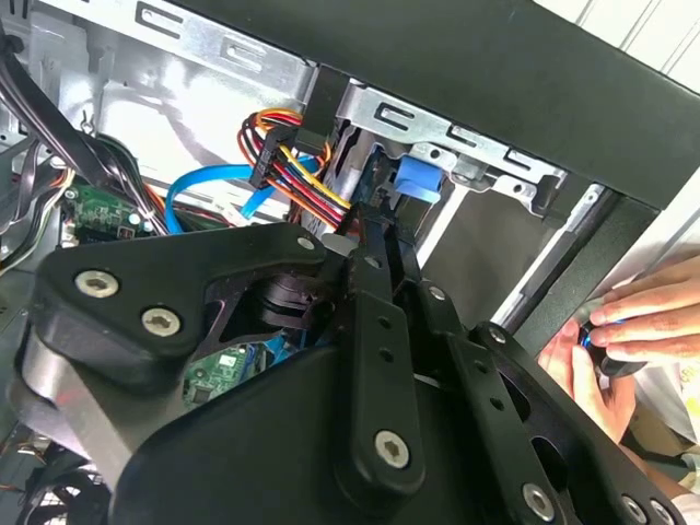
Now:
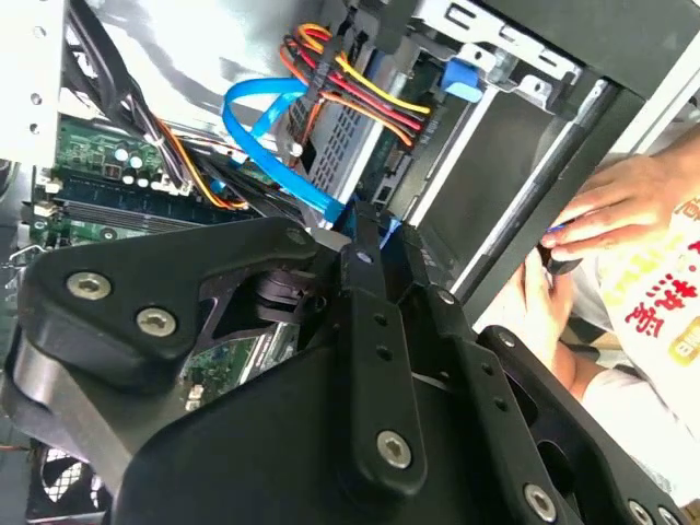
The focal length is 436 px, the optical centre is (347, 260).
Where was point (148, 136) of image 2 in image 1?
[139, 208]
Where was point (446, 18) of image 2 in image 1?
[378, 118]
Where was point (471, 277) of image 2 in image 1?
hidden
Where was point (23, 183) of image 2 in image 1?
[51, 236]
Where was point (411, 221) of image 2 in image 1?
hidden
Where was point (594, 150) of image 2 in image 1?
[594, 261]
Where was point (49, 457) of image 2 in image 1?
[44, 502]
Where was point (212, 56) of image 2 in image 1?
[228, 130]
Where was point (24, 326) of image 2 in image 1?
on the gripper
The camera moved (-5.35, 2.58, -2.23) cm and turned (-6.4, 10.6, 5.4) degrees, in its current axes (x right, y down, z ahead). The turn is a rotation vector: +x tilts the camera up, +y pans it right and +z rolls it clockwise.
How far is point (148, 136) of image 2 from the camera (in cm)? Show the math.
Same point in image 1: (139, 208)
Lens distortion: small
With the camera's turn undone = (139, 208) rotated by (6.4, -10.6, -5.4) degrees = (16, 175)
Parallax in x = 16 - 148 = -132 px
Pixels from centre = 16 - 347 = -331 px
Depth = (focal length * move right - pixels from centre * move ahead) / parallax = (436 * (-5.35) - (-331) * (-2.23)) / (-132) = (-2332.6 - 738.13) / (-132) = -3070.73 / (-132) = 23.3 cm
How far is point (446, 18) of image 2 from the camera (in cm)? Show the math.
Same point in image 1: (378, 118)
Lens distortion: small
With the camera's turn undone = (378, 118) rotated by (6.4, -10.6, -5.4) degrees = (280, 62)
Parallax in x = 280 - 446 = -166 px
Pixels from centre = 280 - 347 = -67 px
Depth = (focal length * move right - pixels from centre * move ahead) / parallax = (436 * (-5.35) - (-67) * (-2.23)) / (-166) = (-2332.6 - 149.41) / (-166) = -2482.01 / (-166) = 15.0 cm
